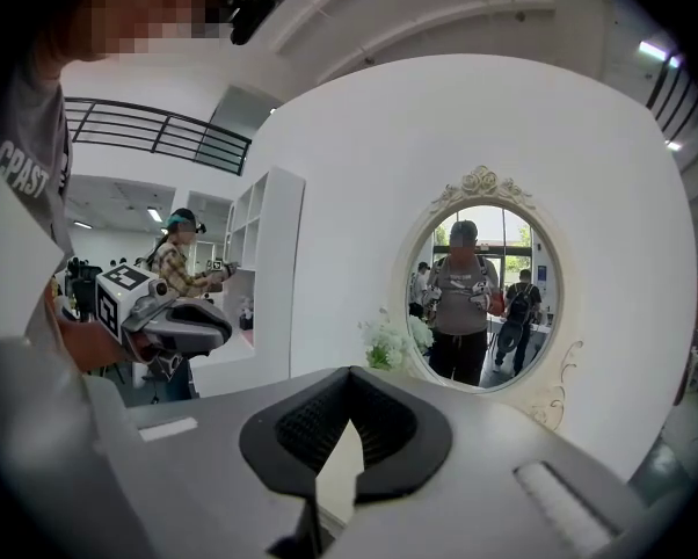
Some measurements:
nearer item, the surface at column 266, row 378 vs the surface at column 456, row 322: The surface at column 456, row 322.
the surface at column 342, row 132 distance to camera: 0.87 m.
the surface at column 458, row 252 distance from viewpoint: 0.49 m.
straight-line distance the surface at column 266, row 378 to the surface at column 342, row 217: 1.12 m.
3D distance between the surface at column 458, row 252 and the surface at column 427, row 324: 0.25 m.
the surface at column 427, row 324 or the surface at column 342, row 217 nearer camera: The surface at column 427, row 324.
